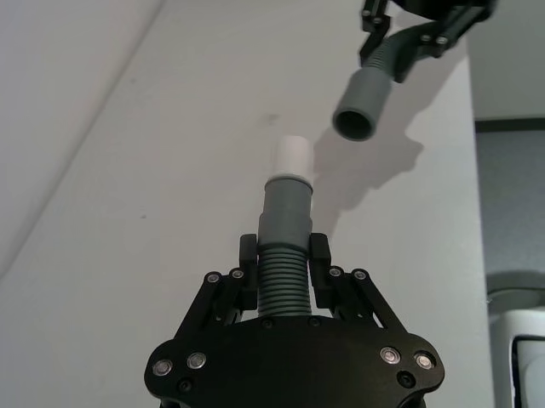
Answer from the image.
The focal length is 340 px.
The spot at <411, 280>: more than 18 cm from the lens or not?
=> yes
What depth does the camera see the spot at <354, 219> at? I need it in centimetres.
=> 29.7 cm
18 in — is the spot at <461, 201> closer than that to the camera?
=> yes
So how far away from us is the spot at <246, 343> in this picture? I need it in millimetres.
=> 101 mm
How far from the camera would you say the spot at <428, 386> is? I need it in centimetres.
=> 9.2 cm
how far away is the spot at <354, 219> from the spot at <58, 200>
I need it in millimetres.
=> 329 mm
